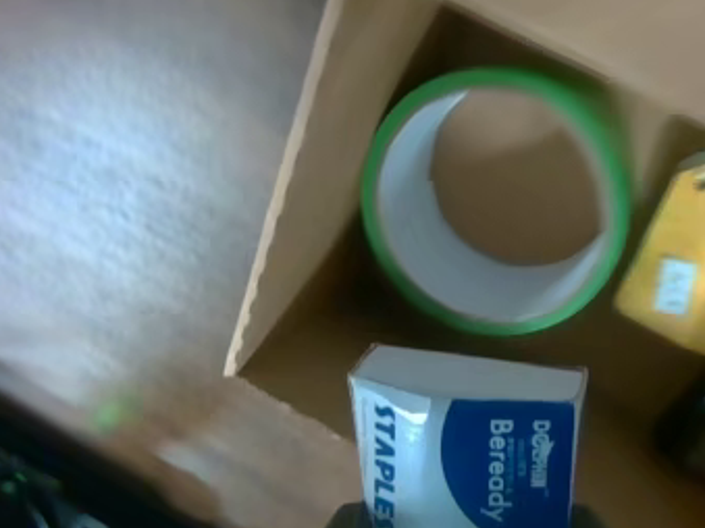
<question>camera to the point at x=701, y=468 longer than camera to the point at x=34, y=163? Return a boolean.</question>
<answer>false</answer>
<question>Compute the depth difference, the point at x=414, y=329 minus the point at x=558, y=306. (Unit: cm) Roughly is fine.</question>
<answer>approximately 6 centimeters</answer>
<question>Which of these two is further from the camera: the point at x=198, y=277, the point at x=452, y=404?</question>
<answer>the point at x=198, y=277</answer>
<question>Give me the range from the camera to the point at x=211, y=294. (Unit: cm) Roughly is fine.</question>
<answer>approximately 35 centimeters</answer>
